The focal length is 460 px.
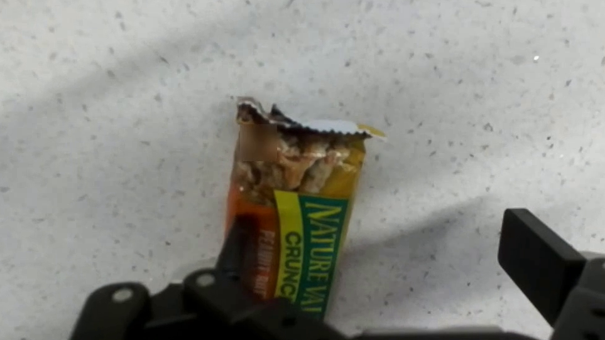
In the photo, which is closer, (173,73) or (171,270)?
(173,73)

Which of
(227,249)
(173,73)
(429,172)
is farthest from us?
(429,172)

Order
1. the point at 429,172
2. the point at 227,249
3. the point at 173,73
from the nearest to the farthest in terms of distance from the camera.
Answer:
the point at 227,249, the point at 173,73, the point at 429,172

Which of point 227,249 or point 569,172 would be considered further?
point 569,172

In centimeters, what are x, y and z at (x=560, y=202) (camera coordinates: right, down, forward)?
(10.2, 1.3, 18.5)

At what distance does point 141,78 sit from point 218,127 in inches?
1.20

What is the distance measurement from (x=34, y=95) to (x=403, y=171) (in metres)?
0.134

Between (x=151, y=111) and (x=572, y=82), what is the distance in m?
0.149

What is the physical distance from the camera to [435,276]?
0.195m

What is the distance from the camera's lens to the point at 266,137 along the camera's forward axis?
5.64 inches

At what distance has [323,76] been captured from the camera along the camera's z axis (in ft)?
0.521

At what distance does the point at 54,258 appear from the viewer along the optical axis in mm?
181

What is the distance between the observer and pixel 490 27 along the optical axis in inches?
6.15

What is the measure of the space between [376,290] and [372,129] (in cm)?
7.3

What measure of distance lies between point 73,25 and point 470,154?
0.146 metres

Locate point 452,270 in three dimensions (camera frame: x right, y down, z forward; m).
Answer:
(0.063, 0.042, 0.194)

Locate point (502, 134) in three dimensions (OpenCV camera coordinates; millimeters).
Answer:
(74, -13, 172)

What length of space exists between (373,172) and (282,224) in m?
0.044

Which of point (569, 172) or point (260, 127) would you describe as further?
point (569, 172)

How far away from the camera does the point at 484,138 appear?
0.172 metres

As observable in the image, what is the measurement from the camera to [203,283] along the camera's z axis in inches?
4.31

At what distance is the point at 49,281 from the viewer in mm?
185

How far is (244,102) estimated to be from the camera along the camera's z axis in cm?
14.9
